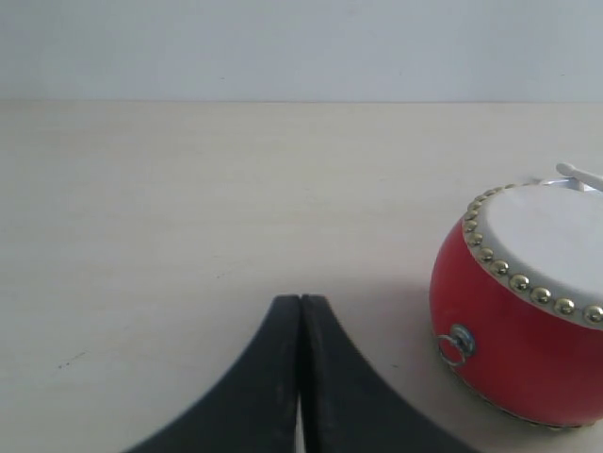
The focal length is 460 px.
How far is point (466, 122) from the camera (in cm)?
64.5
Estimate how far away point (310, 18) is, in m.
0.60
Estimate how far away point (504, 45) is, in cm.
65.7
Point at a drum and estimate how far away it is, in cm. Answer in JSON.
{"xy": [515, 292], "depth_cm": 23.9}
